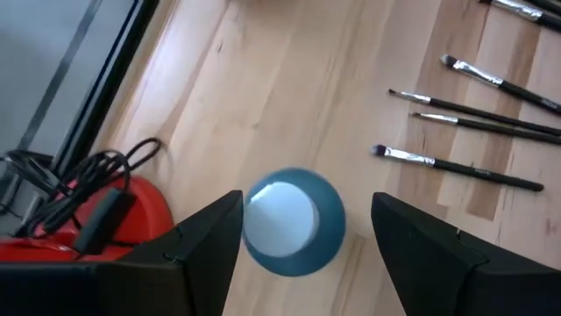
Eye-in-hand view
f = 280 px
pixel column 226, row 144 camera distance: 11.5 in
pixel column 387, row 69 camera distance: 10.9 in
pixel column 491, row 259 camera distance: 2.4 in
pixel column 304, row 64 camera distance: 11.6 in
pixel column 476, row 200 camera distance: 9.3 in
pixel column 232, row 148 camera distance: 11.4 in
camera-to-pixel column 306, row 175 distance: 5.1 in
